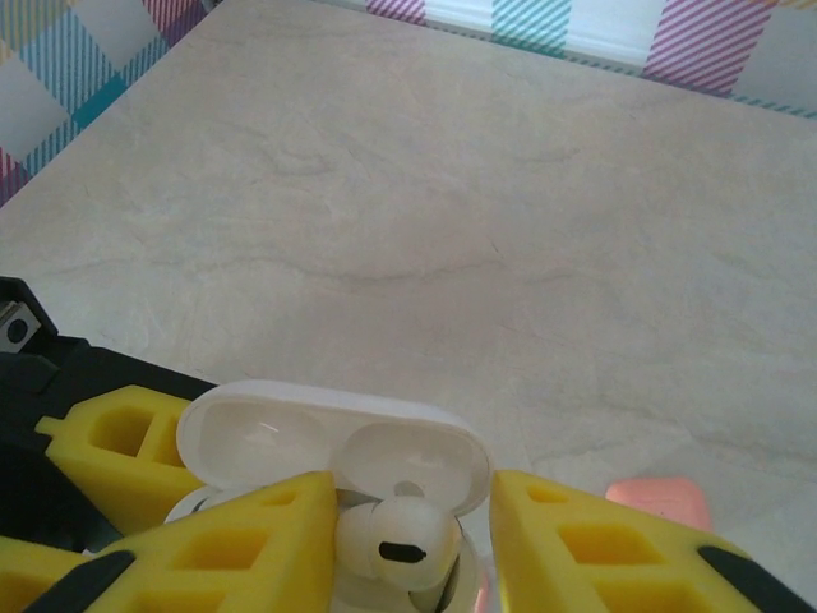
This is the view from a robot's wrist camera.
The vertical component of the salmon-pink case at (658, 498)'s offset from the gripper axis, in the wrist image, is 17.5cm down.
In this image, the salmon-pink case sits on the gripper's right.
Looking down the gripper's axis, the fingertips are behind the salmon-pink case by 16.3cm.
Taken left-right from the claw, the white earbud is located 0.2cm left.
